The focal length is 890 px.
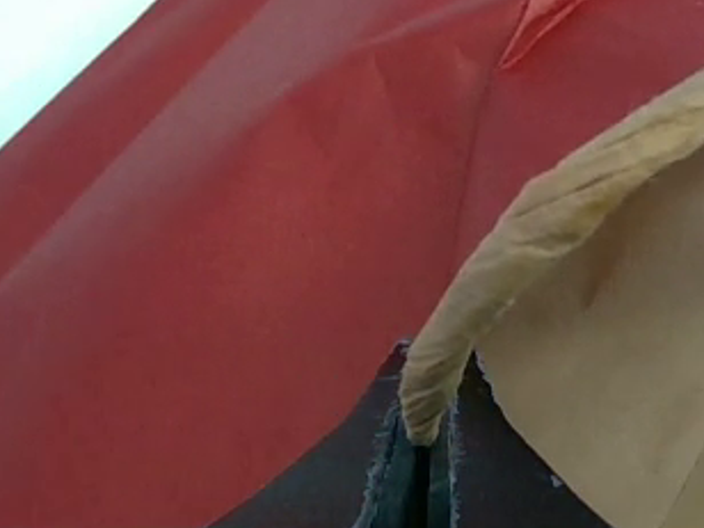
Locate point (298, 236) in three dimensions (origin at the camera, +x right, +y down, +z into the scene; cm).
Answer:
(-1.3, -0.7, 23.8)

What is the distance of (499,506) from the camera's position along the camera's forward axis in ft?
0.267

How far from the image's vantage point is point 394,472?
0.305 feet

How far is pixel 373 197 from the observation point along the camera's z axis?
0.230 meters

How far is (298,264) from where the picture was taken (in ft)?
0.769

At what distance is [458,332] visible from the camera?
0.383 feet

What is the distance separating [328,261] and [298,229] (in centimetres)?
1.4

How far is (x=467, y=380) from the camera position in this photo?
0.121m

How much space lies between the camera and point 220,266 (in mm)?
245

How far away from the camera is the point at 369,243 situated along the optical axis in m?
0.226

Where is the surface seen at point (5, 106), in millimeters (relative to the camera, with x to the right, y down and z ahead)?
(-150, -70, 414)

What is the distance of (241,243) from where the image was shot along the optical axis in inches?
9.63

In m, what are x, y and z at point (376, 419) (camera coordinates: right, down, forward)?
(0.003, 0.018, 0.108)
